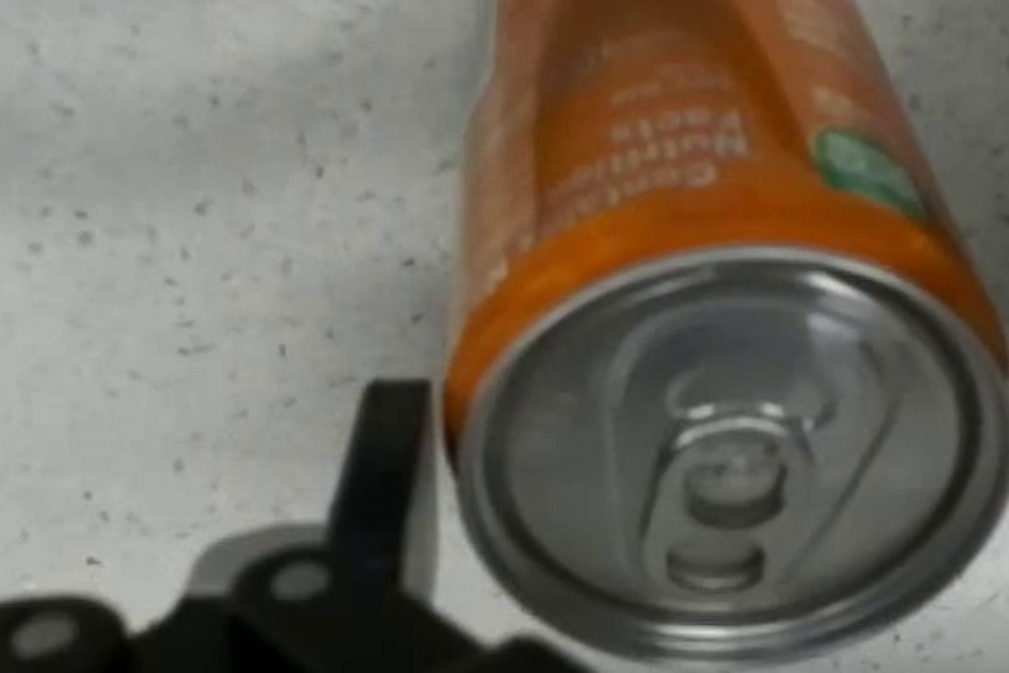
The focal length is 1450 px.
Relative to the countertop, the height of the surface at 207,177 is 0.0 centimeters.
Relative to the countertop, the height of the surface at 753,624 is 10.4 centimeters.
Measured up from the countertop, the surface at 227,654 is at 13.2 centimeters.
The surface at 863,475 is 10.3 centimeters above the countertop.
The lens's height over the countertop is 20.7 centimeters.
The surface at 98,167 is 0.0 centimeters above the countertop.
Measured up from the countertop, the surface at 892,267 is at 10.2 centimeters.
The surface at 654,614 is 10.4 centimeters above the countertop.
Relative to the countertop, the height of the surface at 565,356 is 10.2 centimeters.
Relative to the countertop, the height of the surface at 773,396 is 10.2 centimeters.
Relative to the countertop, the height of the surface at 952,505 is 10.3 centimeters.
